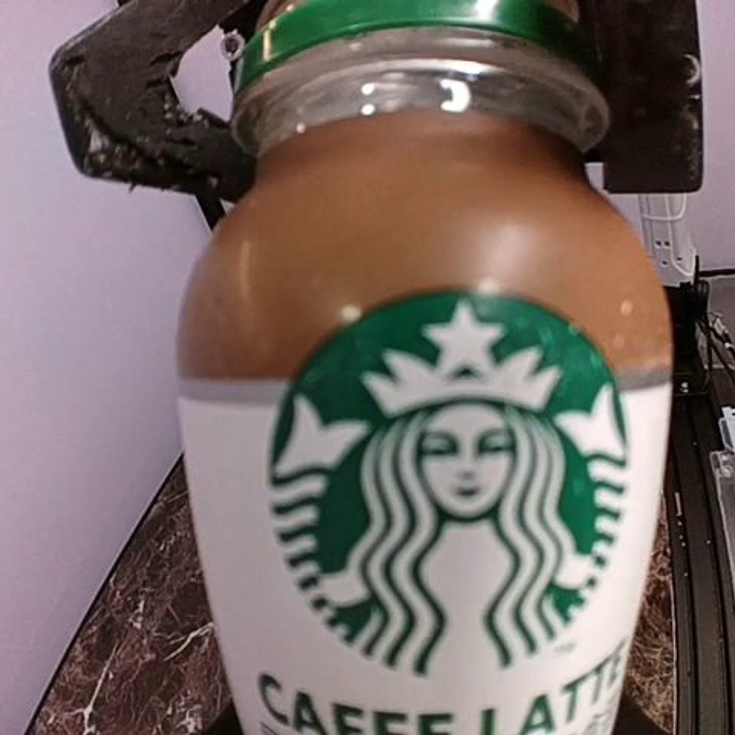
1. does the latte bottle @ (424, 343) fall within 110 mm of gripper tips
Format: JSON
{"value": true}
